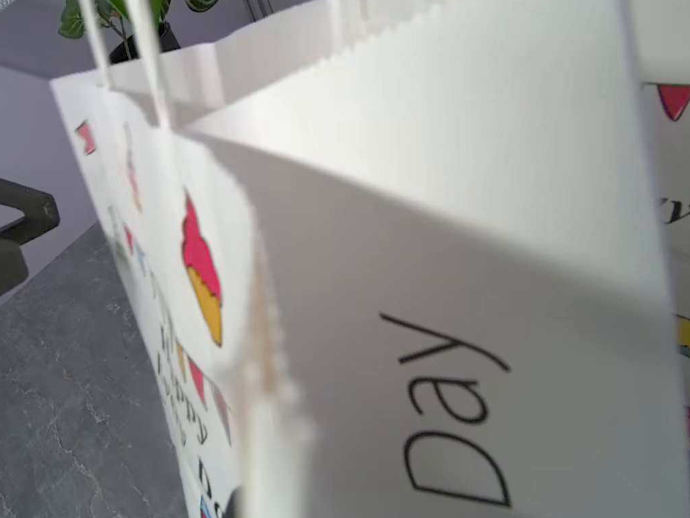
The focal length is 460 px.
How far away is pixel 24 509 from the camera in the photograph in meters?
0.370

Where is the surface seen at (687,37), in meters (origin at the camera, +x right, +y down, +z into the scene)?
(0.097, -0.061, 0.158)

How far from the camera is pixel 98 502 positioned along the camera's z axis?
0.359m

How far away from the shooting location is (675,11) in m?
0.156

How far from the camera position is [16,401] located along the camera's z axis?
452 millimetres

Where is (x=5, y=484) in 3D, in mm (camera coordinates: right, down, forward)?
(-333, 207, 390)

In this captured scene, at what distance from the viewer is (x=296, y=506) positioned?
0.082 m

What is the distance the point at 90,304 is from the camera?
0.524 meters

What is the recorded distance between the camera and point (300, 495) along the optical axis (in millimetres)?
85

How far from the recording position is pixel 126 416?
0.407 metres

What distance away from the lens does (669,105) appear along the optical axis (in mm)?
174

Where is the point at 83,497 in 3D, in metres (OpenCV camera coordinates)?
(-0.231, 0.196, 0.365)
